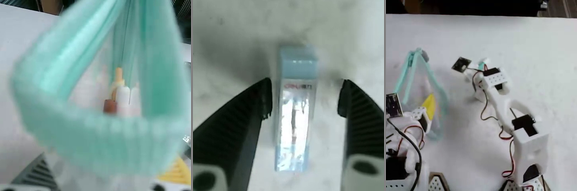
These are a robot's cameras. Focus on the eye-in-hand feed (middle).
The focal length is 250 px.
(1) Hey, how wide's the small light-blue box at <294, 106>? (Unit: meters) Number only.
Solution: 0.018
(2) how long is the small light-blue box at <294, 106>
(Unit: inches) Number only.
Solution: 2.6
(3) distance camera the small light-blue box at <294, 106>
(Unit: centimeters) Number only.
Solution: 12.3
